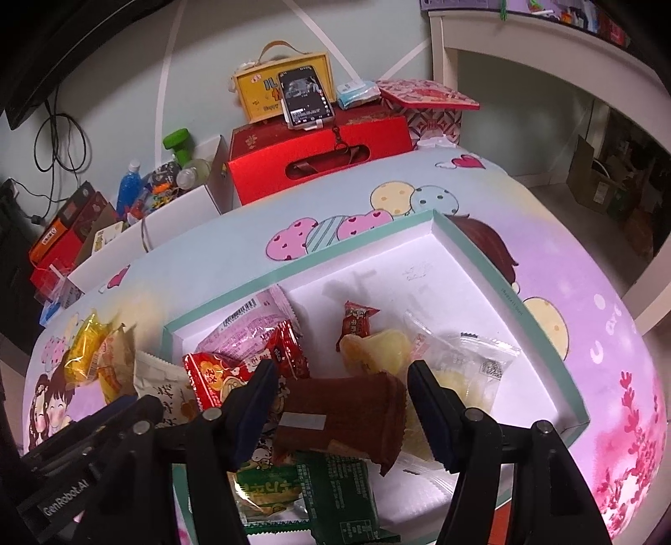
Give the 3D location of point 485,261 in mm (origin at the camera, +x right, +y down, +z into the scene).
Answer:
(118, -28, 185)

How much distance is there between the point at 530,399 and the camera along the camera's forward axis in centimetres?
14.1

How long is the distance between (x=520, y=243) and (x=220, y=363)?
0.958 feet

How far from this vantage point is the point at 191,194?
0.339m

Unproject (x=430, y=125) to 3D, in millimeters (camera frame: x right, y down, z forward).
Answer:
(206, -385, 466)

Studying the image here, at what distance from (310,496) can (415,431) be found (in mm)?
75

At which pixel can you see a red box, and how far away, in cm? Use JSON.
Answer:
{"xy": [319, 155], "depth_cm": 39.5}

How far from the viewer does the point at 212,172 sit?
38.0 cm

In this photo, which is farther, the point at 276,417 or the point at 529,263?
the point at 529,263

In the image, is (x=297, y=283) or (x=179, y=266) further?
(x=179, y=266)

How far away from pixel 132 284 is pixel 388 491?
412 mm

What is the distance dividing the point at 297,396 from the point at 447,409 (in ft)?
0.265

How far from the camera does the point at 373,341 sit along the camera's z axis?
0.519 feet

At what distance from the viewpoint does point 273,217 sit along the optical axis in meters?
0.318

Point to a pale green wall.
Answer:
(218,63)

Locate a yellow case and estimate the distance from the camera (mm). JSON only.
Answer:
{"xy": [260, 92], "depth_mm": 398}

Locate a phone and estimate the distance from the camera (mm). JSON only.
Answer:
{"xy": [306, 97], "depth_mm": 360}

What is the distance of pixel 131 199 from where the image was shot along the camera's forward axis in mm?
472

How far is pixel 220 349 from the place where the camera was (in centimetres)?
16.9

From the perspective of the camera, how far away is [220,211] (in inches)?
15.19
